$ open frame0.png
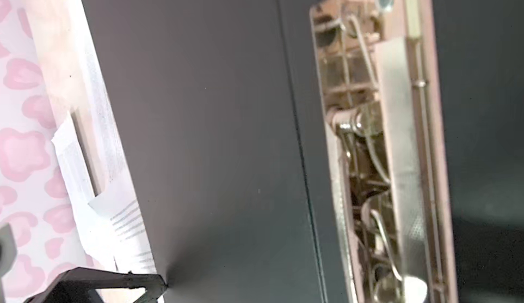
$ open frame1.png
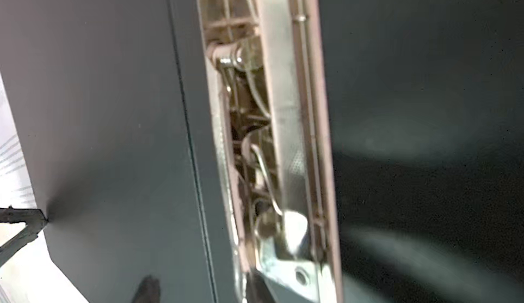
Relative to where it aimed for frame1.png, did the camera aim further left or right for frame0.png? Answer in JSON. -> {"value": "left"}
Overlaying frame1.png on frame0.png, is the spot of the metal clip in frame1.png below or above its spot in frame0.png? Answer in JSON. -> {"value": "above"}
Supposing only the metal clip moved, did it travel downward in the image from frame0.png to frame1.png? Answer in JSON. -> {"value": "no"}
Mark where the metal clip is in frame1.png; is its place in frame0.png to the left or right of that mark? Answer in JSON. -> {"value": "right"}
